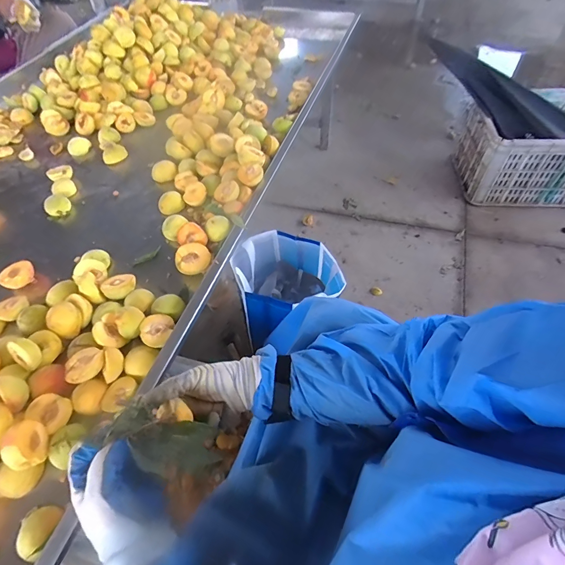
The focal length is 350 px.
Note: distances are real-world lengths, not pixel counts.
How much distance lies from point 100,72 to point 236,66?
0.436m

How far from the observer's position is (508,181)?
1.281 m

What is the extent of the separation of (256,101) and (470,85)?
89.3 cm

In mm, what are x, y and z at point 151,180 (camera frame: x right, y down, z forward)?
(-334, -259, 878)

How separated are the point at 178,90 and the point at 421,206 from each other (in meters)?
0.967

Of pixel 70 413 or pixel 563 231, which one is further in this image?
pixel 563 231

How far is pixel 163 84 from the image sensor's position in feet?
3.550

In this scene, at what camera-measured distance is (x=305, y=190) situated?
1.503m

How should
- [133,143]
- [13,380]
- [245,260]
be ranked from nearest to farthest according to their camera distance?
[13,380], [245,260], [133,143]

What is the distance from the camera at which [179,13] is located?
1.236 metres

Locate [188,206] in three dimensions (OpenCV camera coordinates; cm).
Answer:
(-22.0, -17.8, 81.1)

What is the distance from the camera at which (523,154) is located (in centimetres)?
118.9

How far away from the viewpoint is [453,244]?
1233 mm

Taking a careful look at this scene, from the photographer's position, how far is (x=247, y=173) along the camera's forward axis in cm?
77.5

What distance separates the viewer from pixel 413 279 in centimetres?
114.9

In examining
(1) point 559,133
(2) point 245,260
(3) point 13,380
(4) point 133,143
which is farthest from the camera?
(1) point 559,133

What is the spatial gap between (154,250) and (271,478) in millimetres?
511

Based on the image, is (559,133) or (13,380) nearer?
(13,380)

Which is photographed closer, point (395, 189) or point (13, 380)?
point (13, 380)

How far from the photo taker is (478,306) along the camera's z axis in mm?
1071

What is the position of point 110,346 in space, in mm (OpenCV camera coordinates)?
(-282, 106, 569)

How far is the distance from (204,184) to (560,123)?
1476 mm

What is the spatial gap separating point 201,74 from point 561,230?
1.392 m
